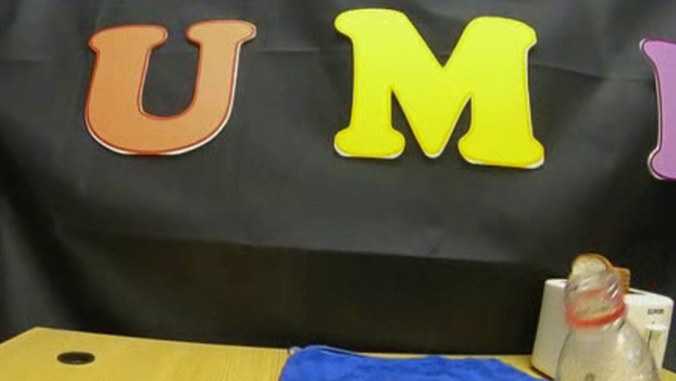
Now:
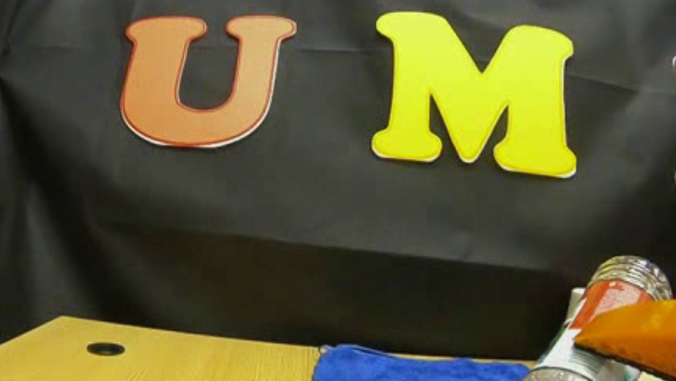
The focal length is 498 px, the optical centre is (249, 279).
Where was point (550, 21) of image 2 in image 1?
[512, 11]
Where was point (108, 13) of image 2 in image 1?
[72, 24]
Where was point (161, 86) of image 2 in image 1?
[124, 95]
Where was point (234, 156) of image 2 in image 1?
[198, 162]
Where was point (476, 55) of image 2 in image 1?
[437, 49]
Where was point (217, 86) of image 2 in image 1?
[179, 92]
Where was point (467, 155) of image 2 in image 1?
[431, 150]
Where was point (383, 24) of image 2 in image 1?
[342, 22]
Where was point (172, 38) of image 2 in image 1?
[134, 46]
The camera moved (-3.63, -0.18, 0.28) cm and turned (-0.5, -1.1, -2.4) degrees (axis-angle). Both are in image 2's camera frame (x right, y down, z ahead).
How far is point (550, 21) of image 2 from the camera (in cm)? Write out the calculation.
In image 1: (512, 11)
Lens distortion: too large to triangulate
Estimated depth ≈ 66.2 cm
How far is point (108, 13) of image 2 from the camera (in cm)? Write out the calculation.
In image 1: (72, 24)
Lens distortion: too large to triangulate
Estimated depth ≈ 83.5 cm
